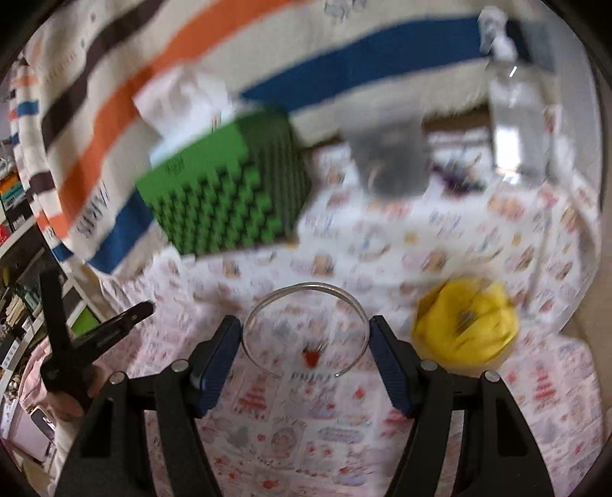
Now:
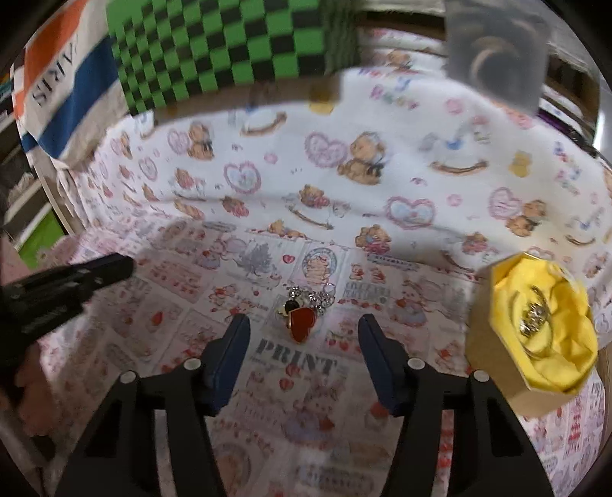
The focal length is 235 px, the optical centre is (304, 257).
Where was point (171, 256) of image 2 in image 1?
hidden
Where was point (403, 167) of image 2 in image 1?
[344, 265]
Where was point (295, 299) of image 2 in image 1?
[307, 347]
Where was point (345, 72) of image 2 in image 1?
[299, 225]
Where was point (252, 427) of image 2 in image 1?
[294, 416]
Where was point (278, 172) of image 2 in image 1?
[281, 281]
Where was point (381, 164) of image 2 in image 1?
[332, 266]
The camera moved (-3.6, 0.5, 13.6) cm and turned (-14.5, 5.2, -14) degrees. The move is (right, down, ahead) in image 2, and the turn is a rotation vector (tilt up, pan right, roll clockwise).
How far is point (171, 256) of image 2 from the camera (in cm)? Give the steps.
In image 1: hidden, so can't triangulate
Estimated depth ≈ 20.7 cm
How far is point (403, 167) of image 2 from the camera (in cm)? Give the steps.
In image 1: (344, 265)
Lens distortion: too large to triangulate
Estimated depth ≈ 13.0 cm
